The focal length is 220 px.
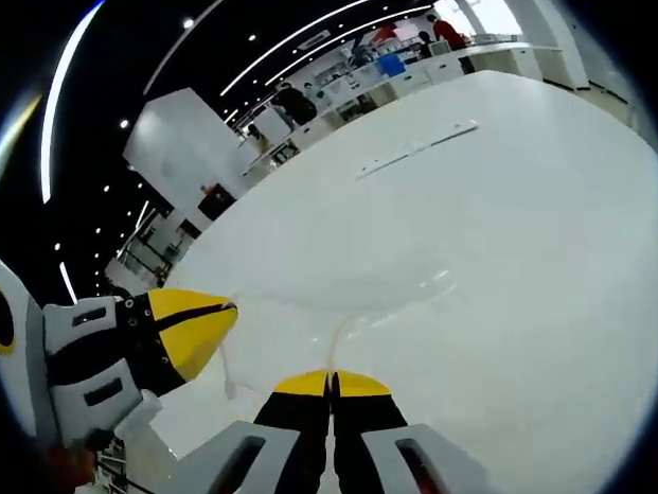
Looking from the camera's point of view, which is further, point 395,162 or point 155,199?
point 155,199

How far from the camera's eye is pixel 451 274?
19.7cm

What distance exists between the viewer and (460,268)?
0.636ft

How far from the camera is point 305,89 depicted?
444.8 cm

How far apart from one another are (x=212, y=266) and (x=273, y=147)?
1.870 meters

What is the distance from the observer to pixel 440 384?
0.448ft

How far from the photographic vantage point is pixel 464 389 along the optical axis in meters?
0.121

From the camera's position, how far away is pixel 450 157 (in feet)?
1.044

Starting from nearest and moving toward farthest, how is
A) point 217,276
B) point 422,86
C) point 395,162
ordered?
point 395,162 → point 217,276 → point 422,86

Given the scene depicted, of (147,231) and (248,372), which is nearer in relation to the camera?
(248,372)

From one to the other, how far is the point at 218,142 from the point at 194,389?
9.373 feet

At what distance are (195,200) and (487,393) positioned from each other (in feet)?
10.046

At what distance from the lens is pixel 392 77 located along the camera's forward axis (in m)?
1.604

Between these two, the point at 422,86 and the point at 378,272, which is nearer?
the point at 378,272

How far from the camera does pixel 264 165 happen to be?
111.78 inches

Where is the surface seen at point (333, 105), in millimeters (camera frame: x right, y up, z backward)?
(39, 1415, -1901)

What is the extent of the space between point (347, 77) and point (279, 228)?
204.3 centimetres

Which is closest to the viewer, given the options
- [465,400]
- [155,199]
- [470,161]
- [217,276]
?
[465,400]

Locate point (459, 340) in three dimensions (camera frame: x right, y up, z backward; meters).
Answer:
(0.109, -0.076, -0.151)

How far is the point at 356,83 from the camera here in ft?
6.163

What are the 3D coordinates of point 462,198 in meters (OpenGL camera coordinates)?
(0.173, 0.065, -0.249)

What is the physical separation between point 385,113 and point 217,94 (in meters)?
4.556

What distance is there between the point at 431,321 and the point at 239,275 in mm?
446
